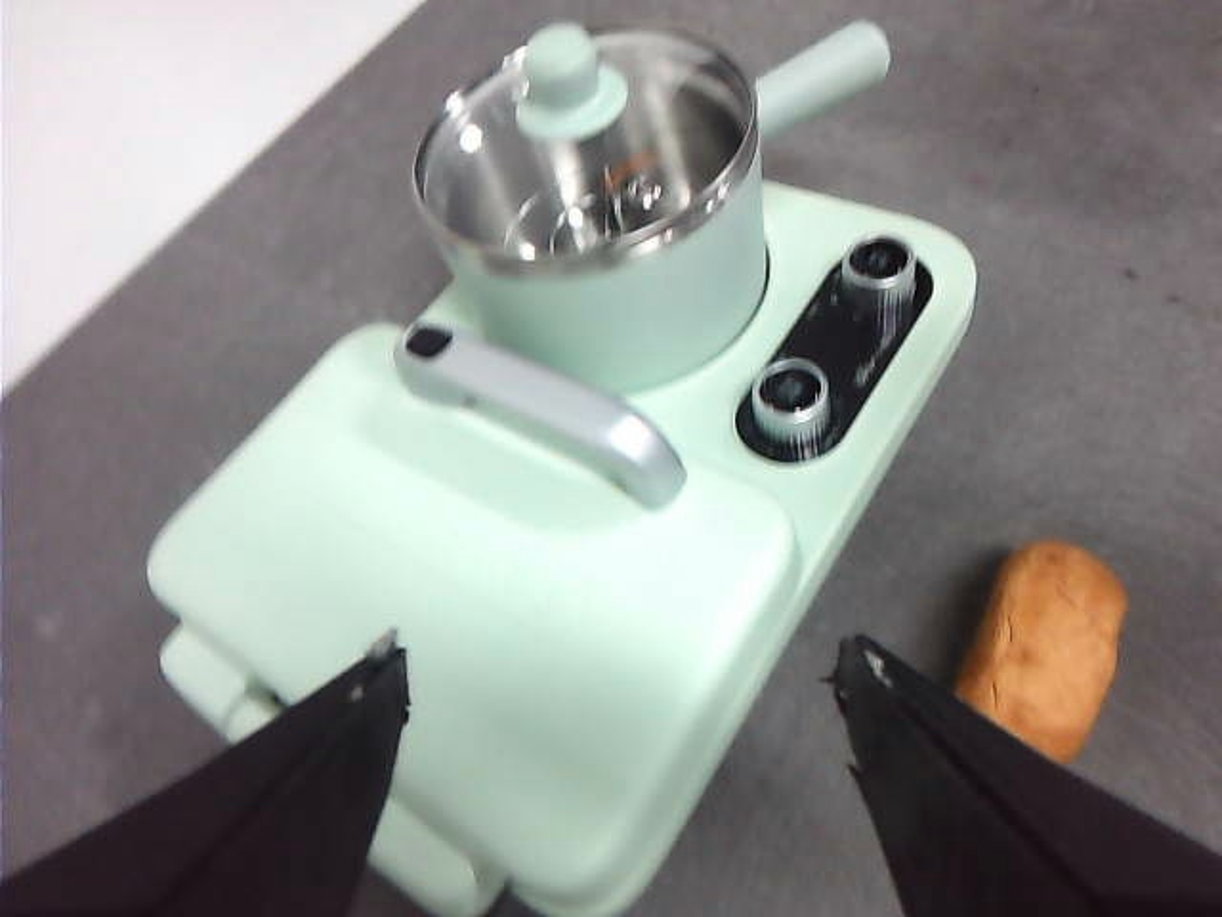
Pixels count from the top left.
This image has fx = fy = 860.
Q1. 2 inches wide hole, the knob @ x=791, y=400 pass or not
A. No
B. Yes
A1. B

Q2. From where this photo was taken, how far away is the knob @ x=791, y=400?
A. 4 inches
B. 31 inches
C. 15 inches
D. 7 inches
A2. C

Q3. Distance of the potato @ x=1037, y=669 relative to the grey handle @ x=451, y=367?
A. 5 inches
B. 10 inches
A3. B

